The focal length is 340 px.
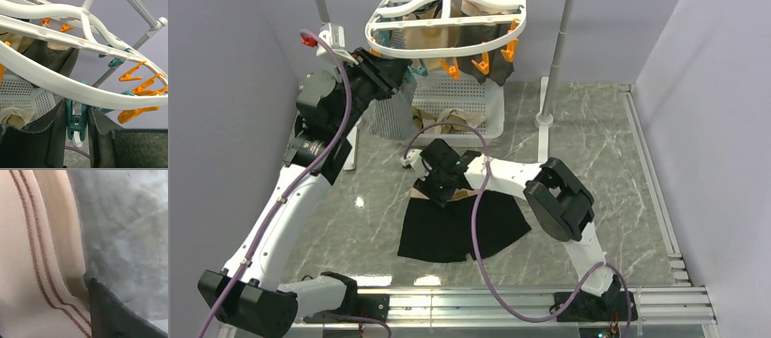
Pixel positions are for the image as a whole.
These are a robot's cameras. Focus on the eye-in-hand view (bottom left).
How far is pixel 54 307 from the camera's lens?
0.447ft

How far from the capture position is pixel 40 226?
0.122 metres

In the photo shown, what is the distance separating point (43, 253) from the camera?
0.411ft

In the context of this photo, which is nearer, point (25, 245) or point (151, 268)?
point (25, 245)

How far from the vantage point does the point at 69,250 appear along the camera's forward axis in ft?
0.437

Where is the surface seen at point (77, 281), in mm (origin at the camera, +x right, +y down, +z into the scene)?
(-3, 11, 138)

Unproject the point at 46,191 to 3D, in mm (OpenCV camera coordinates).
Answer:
(-14, -23, 122)

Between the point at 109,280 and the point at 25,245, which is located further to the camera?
the point at 109,280

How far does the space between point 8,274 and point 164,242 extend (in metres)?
0.067

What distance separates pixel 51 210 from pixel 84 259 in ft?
0.102

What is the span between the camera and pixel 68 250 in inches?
5.25

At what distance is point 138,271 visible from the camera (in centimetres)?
15.1

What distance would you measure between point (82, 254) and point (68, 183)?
0.096 ft

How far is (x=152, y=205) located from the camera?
14.2 cm

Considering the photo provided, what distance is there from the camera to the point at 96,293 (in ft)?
0.422

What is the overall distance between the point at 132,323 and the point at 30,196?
0.055 metres

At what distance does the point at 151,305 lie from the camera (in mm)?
158

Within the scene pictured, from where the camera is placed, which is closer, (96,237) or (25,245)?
(25,245)

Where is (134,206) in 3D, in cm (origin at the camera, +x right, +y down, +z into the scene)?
(2.0, -2.0, 14.1)

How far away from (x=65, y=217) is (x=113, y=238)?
0.026m

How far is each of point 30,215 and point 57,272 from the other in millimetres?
24
